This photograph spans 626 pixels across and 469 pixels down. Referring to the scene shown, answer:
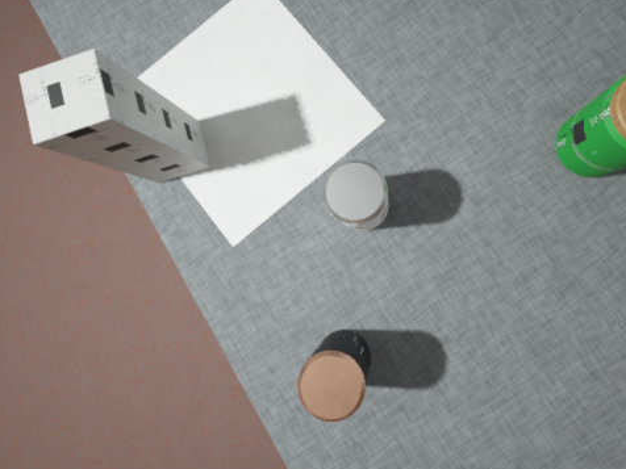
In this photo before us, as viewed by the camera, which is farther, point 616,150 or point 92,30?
point 92,30

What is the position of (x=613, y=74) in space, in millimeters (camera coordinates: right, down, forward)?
(380, -202, 485)

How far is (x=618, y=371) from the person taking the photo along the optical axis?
1.548ft

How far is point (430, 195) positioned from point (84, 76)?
15.20 inches

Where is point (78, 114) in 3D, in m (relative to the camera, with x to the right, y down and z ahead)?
(-0.203, -0.105, 0.383)

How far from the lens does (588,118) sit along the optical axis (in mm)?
402

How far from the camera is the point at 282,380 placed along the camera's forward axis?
1.790ft

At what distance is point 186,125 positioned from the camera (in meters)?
0.537

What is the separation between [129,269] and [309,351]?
1095 millimetres

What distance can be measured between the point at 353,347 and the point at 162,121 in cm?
32.1

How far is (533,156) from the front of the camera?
49.9 cm

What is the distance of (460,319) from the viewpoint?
50.8 centimetres

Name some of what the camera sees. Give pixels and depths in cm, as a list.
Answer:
- box [111,118]: 37.9 cm
- can [336,376]: 41.2 cm

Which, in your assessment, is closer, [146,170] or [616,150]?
[616,150]

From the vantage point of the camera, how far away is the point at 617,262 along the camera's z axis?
0.476 metres

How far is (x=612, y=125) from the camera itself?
1.206 ft

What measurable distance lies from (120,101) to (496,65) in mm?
440
